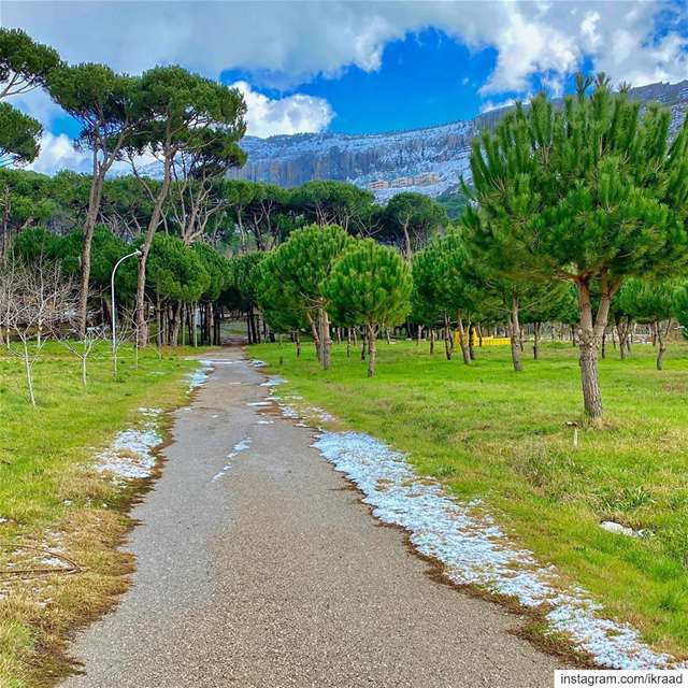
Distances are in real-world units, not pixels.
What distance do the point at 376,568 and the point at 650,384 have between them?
22.5m

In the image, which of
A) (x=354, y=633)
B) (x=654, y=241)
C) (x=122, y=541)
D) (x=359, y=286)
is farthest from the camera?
(x=359, y=286)

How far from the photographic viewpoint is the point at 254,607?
5.80 metres

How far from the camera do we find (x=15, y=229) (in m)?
60.4

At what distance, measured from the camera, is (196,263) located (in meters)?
58.8

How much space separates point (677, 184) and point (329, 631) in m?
12.0

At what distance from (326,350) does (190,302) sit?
34.0 metres

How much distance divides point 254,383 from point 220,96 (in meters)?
27.2

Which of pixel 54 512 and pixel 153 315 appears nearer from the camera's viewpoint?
pixel 54 512

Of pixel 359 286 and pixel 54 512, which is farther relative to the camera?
pixel 359 286

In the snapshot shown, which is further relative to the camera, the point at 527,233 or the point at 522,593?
the point at 527,233

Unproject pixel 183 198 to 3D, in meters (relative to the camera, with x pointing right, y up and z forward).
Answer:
(-17.77, 16.11, 64.50)

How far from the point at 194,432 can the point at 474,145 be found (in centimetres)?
1080

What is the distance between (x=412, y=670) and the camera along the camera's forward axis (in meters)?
4.63

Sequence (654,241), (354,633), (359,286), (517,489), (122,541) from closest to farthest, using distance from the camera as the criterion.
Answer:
(354,633), (122,541), (517,489), (654,241), (359,286)

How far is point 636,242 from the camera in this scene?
12359mm

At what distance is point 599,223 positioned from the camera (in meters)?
12.3

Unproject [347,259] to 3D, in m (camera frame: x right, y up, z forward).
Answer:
(0.21, 4.73, 32.69)

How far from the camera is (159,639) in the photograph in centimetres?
519

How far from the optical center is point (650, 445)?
38.5 ft

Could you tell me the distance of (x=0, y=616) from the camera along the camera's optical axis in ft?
17.4

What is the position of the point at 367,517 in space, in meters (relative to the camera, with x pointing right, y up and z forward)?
(0.35, -2.65, 8.91)

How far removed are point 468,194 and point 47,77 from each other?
33.5 m
